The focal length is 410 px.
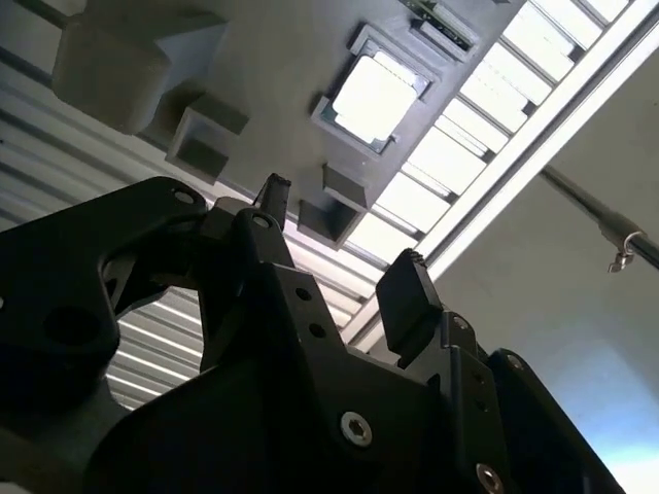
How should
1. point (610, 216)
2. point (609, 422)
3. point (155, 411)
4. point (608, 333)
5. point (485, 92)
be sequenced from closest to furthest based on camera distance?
point (155, 411), point (485, 92), point (610, 216), point (608, 333), point (609, 422)

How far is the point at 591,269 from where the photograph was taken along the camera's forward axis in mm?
1366

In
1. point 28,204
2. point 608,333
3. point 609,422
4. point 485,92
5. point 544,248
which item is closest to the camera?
point 485,92

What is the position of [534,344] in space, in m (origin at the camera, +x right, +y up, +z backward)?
(0.794, -0.377, -1.556)

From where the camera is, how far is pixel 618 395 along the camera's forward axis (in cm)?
174.0

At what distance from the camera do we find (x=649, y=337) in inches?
61.04

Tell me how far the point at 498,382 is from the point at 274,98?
0.220 meters

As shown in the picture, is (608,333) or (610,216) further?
(608,333)

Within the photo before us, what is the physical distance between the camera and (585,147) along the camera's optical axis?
1136 mm

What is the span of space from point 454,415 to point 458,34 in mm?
215

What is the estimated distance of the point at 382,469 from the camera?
0.203 feet

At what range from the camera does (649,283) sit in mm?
1403

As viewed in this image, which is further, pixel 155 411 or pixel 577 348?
pixel 577 348

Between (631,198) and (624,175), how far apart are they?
91 millimetres

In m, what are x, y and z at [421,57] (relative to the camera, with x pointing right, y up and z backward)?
(0.057, 0.117, -0.250)

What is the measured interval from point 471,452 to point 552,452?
0.109ft

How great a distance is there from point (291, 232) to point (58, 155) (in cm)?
17.7

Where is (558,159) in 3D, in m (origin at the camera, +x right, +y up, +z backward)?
(0.656, 0.249, -1.153)

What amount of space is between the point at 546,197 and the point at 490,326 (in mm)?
533

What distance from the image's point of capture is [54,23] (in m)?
0.245

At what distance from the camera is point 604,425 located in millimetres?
1860

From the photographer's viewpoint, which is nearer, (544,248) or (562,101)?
(562,101)

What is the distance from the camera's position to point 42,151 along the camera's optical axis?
286mm
